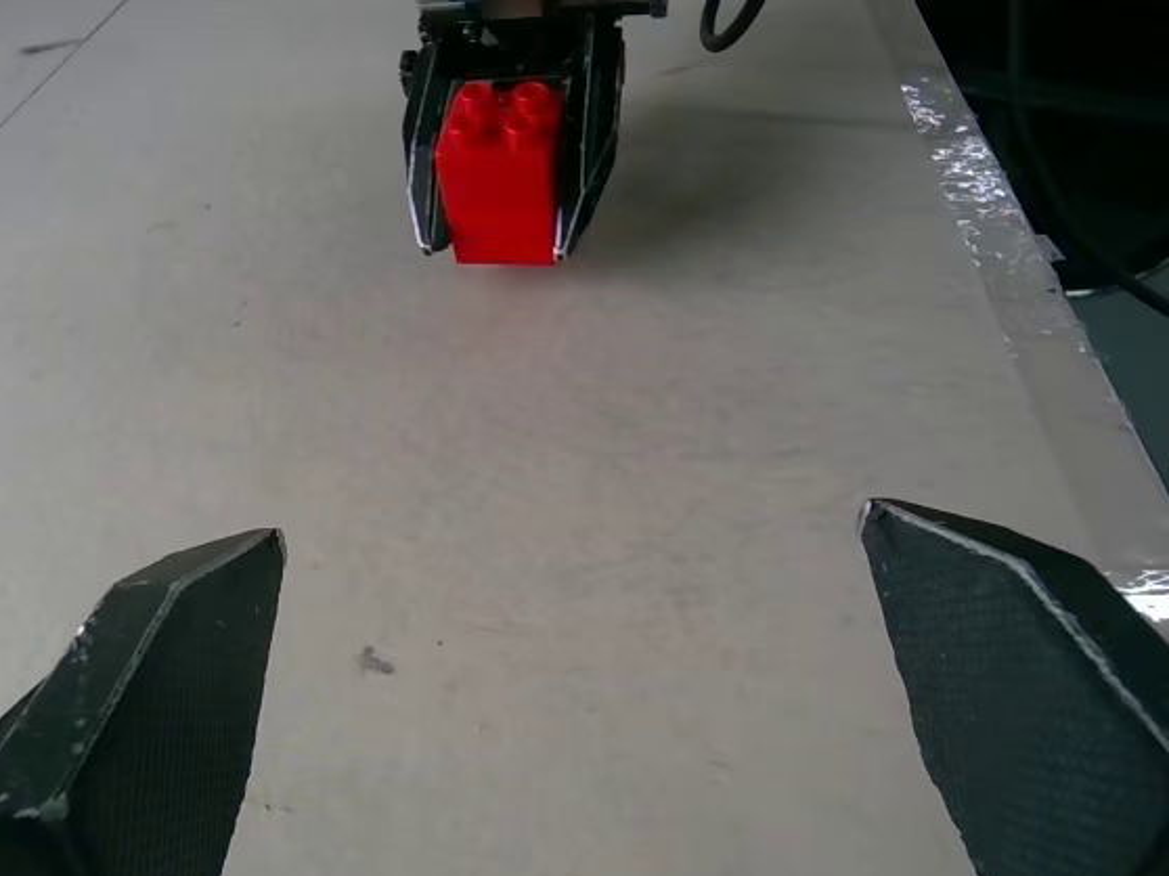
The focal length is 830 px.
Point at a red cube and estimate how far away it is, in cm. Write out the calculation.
Pixel: (503, 145)
Edge pixels: (494, 262), (501, 88)
Size in the image = √((501 − 494)² + (262 − 88)²) = 174 px
True size ≈ 4.7 cm
Distance = focal length × true size / size in the image = 830 × 4.7 / 174 = 22.4 cm
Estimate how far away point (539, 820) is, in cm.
15.0
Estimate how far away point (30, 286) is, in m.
0.276
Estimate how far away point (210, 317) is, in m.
0.256
